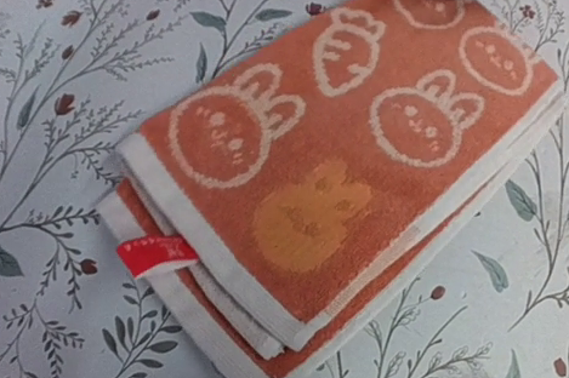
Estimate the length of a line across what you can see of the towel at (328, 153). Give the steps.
Physical size ~ 14.0 cm
Edges: (247, 60), (425, 265)
Size in the image = sqrt((425 - 247)**2 + (265 - 60)**2) = 271 px
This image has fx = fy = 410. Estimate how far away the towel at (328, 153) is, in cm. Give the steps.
Distance = focal length * physical size / size in the image = 410 * 14.0 / 271 = 21.2 cm
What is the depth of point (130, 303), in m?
0.18
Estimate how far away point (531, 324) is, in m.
0.20
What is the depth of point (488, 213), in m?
0.21
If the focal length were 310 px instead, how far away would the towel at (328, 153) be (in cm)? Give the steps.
Distance = focal length * physical size / size in the image = 310 * 14.0 / 271 = 16.0 cm
